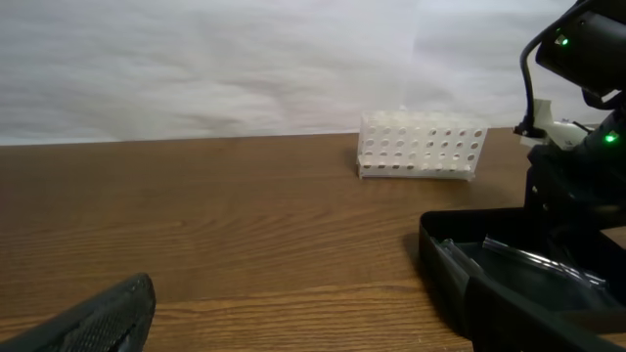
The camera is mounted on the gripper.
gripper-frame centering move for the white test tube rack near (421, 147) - right by 5.9 in / down by 4.0 in
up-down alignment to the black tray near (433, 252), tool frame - down by 5.0 in
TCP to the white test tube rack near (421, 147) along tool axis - 15.4 in
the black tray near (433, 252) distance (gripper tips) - 9.7 in
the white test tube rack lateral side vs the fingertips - right
